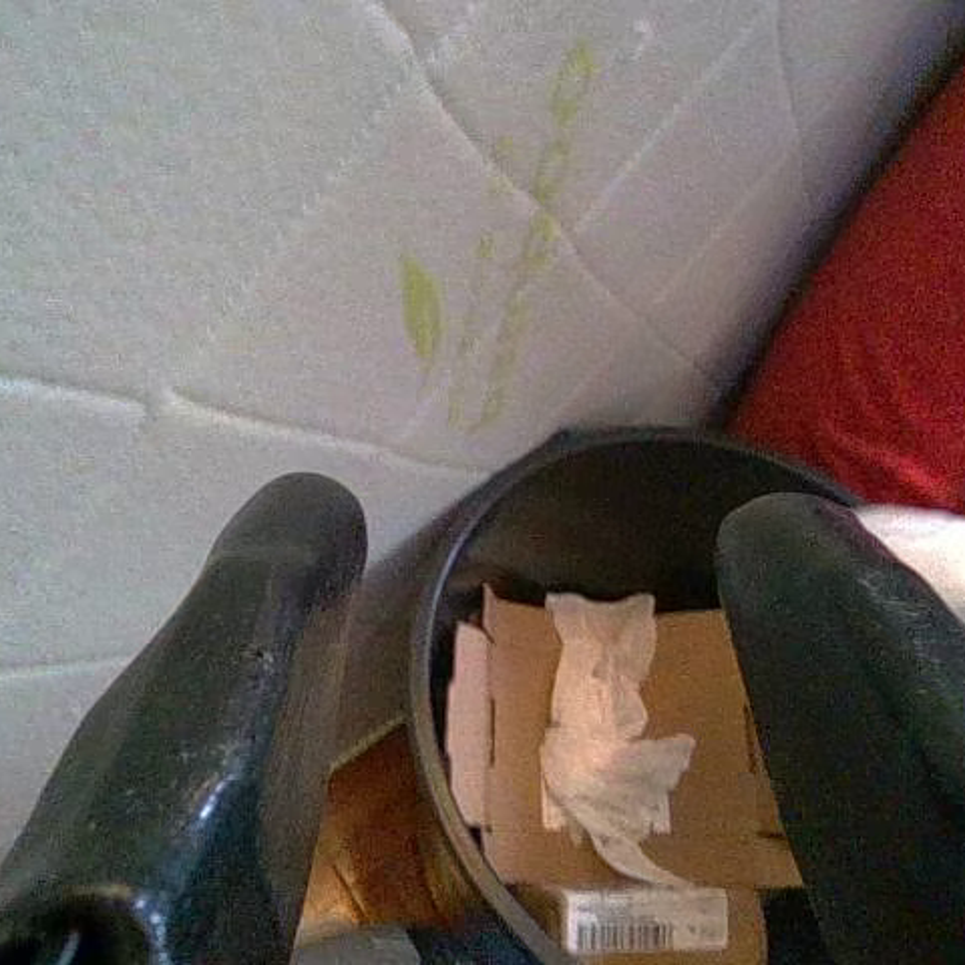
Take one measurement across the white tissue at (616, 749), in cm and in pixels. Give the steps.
Actual size: about 15.2 cm
Edge pixels: (613, 867), (621, 602)
Size in pixels = sqrt((621 - 613)^2 + (867 - 602)^2) = 265 px
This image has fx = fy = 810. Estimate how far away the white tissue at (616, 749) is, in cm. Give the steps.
Distance = focal length * actual size / size in pixels = 810 * 15.2 / 265 = 46.5 cm
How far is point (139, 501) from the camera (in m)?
0.23
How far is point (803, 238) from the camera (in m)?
0.42
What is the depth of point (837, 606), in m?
0.07
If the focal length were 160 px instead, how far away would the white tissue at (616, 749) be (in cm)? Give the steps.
Distance = focal length * actual size / size in pixels = 160 * 15.2 / 265 = 9.2 cm
